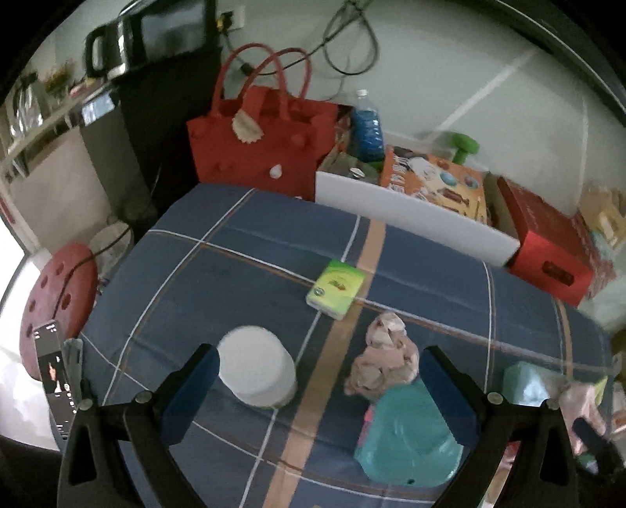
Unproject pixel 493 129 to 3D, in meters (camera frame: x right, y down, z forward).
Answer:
(0.457, -0.380, 0.410)

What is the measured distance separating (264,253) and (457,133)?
54.7 centimetres

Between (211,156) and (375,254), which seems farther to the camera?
(211,156)

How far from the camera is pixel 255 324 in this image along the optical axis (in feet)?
0.863

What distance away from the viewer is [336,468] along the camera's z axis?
180 mm

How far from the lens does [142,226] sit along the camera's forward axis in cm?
53.6

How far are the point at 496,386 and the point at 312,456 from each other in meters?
0.242

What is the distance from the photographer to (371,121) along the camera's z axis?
0.494 m

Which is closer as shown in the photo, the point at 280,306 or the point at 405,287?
the point at 280,306

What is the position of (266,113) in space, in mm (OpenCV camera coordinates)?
(-92, -296, 360)

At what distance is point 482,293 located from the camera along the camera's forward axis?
1.002 feet

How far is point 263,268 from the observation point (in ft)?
1.007

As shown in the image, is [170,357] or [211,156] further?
[211,156]

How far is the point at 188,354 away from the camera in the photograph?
23.5cm

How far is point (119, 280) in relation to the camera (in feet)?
0.922

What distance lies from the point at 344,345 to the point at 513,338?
0.262 metres

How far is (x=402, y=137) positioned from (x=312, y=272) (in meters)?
0.499

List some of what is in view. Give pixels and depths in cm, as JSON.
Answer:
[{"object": "plaid blue cloth", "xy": [243, 266], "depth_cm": 30.7}, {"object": "teal soft pouch", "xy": [407, 442], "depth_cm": 13.2}, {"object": "green tissue pack", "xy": [335, 282], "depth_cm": 27.7}, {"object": "crumpled pink cloth", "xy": [382, 362], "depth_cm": 22.1}, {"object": "plastic bottle", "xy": [256, 371], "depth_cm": 14.7}]
